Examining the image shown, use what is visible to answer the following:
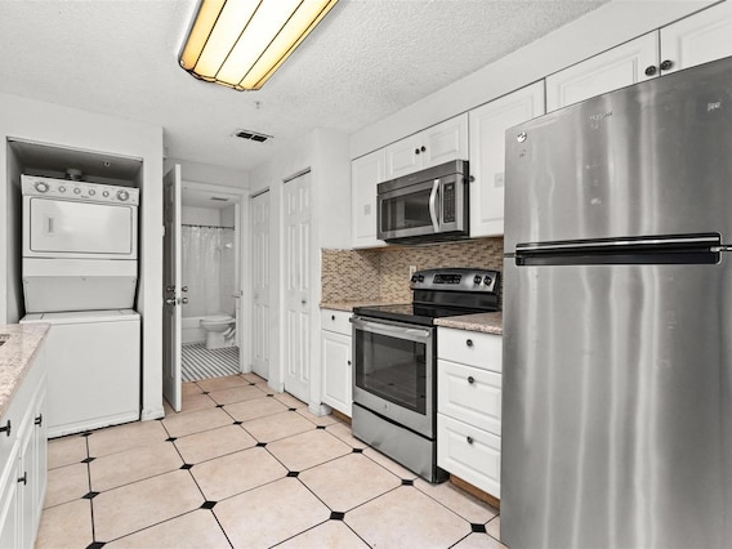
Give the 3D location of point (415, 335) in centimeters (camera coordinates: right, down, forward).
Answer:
(28, 34, 225)

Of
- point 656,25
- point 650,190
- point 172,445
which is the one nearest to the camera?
point 650,190

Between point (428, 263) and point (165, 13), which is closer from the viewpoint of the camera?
point (165, 13)

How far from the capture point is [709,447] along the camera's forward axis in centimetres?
115

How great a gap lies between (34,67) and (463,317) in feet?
9.11

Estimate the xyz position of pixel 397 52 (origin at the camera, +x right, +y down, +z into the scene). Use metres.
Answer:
(0.17, -1.18, 2.15)

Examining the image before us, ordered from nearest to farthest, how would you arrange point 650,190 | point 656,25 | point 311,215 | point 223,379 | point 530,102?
point 650,190
point 656,25
point 530,102
point 311,215
point 223,379

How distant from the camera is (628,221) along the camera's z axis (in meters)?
1.31

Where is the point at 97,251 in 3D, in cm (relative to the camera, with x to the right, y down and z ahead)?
(-197, -17, 296)

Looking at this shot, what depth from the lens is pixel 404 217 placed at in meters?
2.76

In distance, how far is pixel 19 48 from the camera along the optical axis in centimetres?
210

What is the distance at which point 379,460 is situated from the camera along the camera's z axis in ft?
8.08

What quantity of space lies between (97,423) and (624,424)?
3.25 metres

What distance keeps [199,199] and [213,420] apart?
337 centimetres

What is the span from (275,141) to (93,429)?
2638 mm

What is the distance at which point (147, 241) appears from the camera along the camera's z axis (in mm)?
3103

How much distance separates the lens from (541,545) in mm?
1534

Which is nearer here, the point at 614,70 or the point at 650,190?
the point at 650,190

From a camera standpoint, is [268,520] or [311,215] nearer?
[268,520]

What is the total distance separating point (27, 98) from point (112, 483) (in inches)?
98.7

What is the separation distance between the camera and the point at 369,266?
3.52 meters

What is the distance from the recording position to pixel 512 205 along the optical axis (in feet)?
5.44

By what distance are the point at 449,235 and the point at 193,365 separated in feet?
12.4
